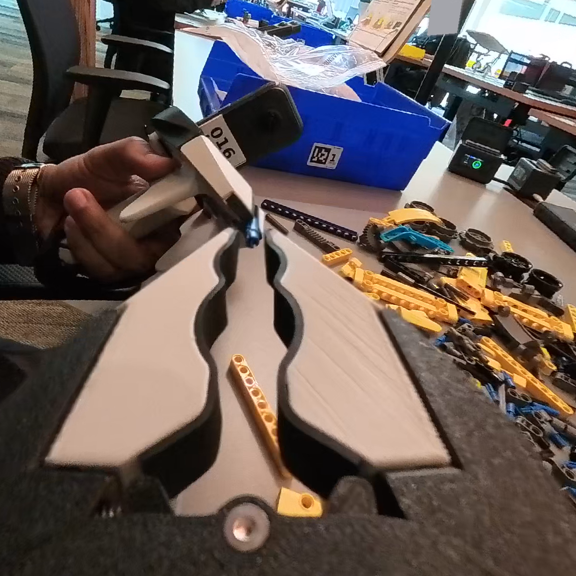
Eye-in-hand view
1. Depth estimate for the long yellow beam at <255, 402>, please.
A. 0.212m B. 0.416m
A. 0.212m
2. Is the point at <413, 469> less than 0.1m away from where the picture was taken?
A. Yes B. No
A. Yes
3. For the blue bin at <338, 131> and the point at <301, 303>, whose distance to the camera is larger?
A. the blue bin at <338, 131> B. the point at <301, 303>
A. the blue bin at <338, 131>
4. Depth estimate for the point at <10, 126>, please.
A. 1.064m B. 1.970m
B. 1.970m
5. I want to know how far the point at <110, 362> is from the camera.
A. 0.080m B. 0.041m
A. 0.080m
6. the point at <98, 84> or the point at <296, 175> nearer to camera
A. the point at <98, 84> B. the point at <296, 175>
B. the point at <296, 175>
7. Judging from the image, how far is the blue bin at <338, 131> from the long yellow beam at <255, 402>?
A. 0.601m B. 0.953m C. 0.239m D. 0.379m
D. 0.379m
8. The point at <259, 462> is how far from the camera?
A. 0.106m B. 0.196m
B. 0.196m
